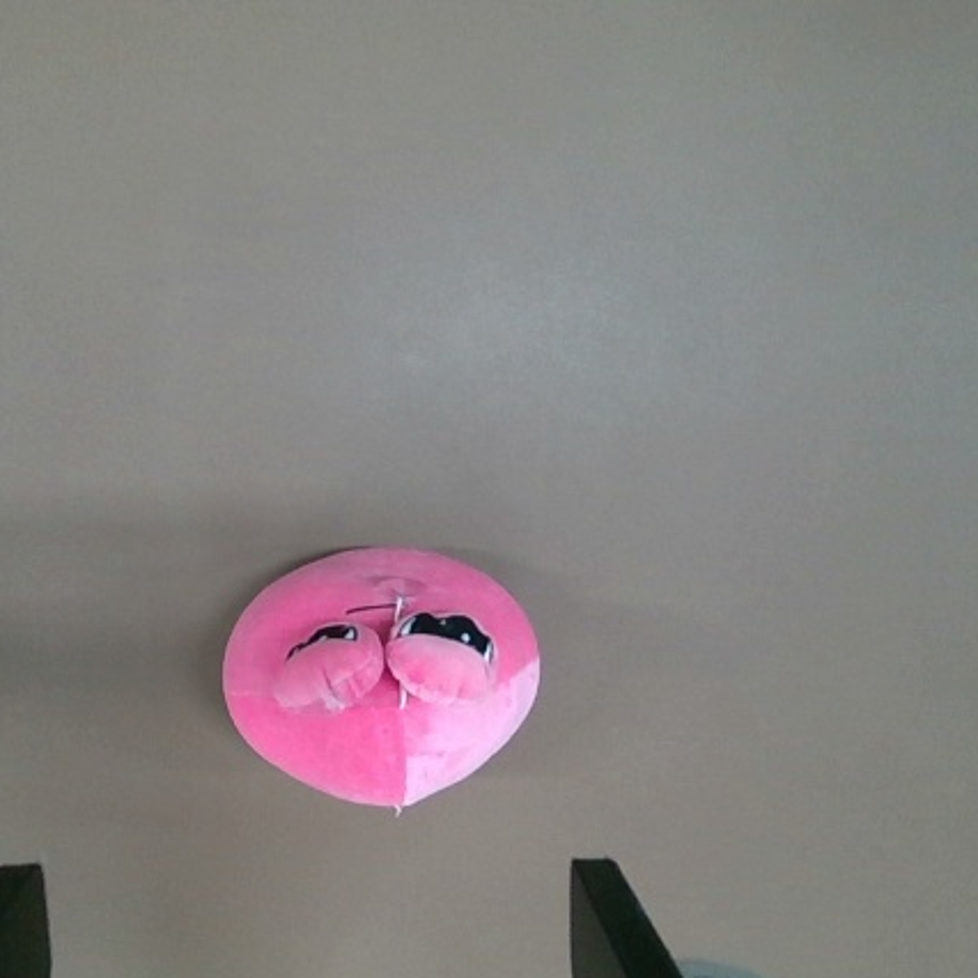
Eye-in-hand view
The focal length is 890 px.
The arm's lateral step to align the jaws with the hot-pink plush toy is 0.02 meters right.
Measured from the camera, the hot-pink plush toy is 0.45 meters away.
